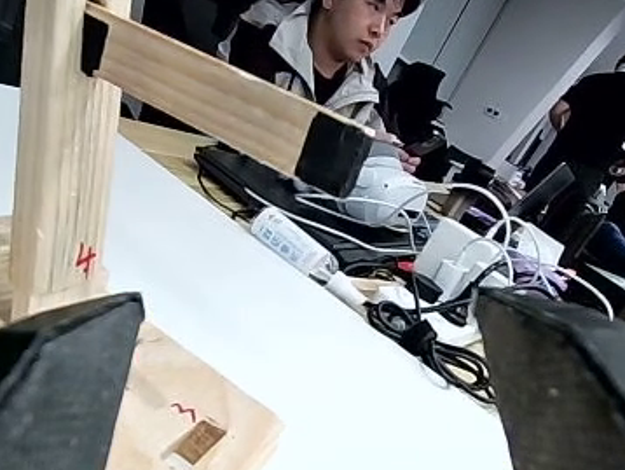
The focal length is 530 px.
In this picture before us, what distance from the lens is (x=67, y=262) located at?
8.99 inches

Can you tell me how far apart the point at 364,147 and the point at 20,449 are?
0.443 ft

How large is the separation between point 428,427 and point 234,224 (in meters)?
0.281

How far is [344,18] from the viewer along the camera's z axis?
1.149 m

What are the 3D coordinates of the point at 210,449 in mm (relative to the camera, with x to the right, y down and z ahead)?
(-43, 91, 218)

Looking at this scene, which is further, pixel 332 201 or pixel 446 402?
pixel 332 201

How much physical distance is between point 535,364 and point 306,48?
3.837 ft

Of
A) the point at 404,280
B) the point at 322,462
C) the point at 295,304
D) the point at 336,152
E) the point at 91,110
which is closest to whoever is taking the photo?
the point at 336,152

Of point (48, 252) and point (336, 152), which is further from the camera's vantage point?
point (48, 252)

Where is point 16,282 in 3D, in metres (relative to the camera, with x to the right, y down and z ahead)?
(-0.124, 0.020, 0.221)

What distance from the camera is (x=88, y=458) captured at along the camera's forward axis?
0.077 m

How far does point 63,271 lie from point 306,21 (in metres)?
1.071

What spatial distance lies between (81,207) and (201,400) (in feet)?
0.336

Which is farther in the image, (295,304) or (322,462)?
(295,304)

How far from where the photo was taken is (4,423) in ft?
0.192

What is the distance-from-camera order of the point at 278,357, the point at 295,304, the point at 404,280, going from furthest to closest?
the point at 404,280, the point at 295,304, the point at 278,357

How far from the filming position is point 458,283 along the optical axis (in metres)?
0.581

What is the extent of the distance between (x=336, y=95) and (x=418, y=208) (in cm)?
60.8

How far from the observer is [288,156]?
0.593 feet

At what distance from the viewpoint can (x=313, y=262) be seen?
0.518 meters

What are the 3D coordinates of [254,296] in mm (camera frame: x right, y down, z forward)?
(-47, 50, 424)

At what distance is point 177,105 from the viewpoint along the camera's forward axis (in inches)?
7.63

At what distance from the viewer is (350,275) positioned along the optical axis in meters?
0.596
